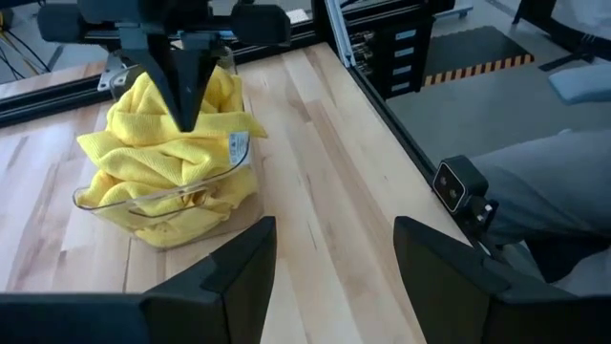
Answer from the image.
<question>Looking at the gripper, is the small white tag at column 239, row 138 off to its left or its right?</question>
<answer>Left, that's it.</answer>
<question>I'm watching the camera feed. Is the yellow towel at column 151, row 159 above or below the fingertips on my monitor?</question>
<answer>In the frame, the yellow towel at column 151, row 159 is above the fingertips.</answer>
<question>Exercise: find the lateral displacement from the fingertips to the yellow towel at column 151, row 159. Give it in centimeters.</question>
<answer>For the yellow towel at column 151, row 159: 16.3 cm left.</answer>
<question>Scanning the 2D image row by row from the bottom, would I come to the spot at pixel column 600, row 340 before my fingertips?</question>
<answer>Yes.</answer>
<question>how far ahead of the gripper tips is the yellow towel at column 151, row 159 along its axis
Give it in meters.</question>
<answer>Around 0.188 m to go.</answer>
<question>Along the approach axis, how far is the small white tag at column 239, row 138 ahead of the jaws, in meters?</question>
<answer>Something like 0.201 m.</answer>
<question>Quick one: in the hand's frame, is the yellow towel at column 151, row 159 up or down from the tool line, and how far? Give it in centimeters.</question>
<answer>You'd move 3.2 cm down.</answer>
